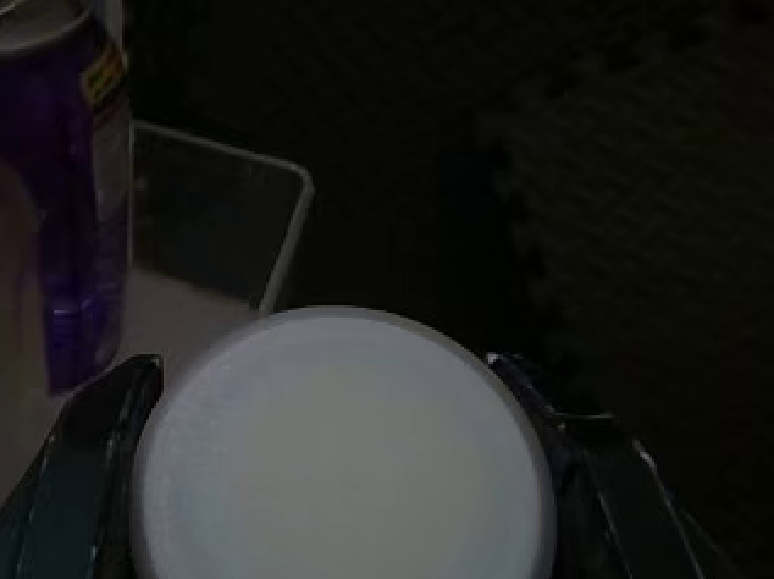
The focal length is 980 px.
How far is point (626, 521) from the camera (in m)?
0.074
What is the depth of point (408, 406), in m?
0.090
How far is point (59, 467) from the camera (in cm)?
8.4
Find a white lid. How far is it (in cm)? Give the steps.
Location: (343, 497)
Opposite edges: (135, 536), (553, 536)
Apparent size = 553 − 135 = 418 px
True size ≈ 3.4 cm
Distance = focal length × true size / apparent size = 980 × 3.4 / 418 = 8.0 cm
